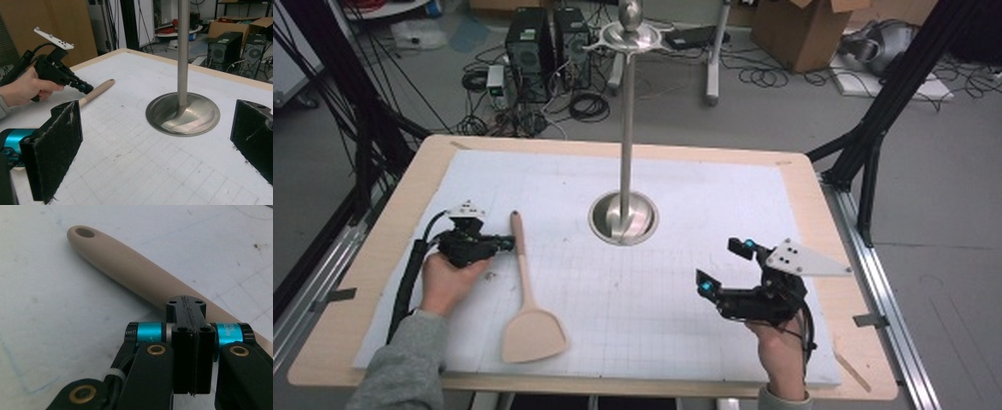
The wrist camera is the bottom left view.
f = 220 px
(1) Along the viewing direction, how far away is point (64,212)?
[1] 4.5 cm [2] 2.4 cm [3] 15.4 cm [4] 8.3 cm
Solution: 3
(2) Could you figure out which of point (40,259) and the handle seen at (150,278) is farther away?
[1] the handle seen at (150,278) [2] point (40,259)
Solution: 2
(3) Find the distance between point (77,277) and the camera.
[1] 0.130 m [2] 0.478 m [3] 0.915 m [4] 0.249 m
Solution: 1
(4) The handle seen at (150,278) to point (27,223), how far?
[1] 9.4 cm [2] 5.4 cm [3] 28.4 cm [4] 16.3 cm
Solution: 1
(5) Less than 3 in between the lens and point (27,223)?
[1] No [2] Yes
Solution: 1
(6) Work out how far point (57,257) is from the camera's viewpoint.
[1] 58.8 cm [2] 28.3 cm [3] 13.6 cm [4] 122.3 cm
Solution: 3
